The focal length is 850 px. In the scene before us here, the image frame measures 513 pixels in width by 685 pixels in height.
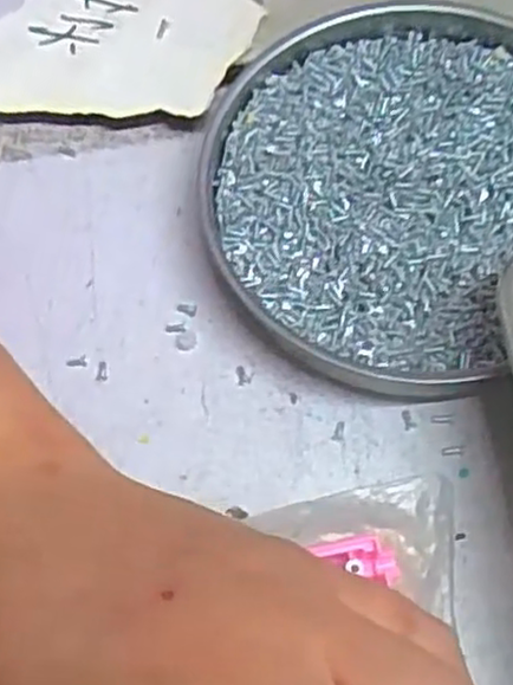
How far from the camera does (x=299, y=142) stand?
294mm

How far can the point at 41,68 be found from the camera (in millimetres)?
321

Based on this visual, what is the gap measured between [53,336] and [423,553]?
139mm

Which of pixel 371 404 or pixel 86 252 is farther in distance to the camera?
pixel 86 252

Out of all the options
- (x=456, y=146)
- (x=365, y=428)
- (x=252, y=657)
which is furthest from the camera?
(x=456, y=146)

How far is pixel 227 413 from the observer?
0.891ft

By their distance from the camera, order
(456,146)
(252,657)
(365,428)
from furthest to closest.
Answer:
(456,146) > (365,428) > (252,657)

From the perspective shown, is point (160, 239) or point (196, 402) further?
point (160, 239)

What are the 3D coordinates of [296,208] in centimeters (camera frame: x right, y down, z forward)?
(1.3, -4.4, 28.8)

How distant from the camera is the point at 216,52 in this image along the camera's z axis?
314 millimetres

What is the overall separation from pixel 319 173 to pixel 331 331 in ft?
0.188

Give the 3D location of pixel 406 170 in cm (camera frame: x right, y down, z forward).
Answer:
(5.0, -5.7, 29.2)

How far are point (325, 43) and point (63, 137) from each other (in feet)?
0.325

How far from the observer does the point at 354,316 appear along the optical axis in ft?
0.900

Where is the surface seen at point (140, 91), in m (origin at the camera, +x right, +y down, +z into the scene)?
(-0.041, -0.088, 0.307)

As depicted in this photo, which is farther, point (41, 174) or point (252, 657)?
point (41, 174)

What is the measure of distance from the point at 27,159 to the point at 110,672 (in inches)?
8.82

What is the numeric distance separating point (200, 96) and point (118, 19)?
0.053 m

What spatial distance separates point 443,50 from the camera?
0.306m

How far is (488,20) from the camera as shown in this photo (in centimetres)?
30.4

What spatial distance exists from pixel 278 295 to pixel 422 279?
0.154 ft

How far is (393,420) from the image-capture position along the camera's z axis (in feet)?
0.875

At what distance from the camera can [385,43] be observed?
0.308 metres
